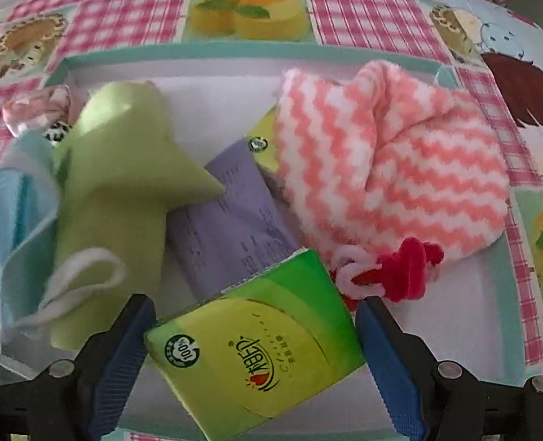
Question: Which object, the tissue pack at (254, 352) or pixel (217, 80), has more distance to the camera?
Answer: pixel (217, 80)

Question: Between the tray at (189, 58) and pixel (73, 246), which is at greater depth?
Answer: the tray at (189, 58)

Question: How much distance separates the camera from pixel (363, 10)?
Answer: 0.285 m

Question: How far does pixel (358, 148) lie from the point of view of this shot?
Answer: 0.164 m

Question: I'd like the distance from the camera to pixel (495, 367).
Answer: 0.153 m

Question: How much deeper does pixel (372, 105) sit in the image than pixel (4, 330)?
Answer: 0.056 m

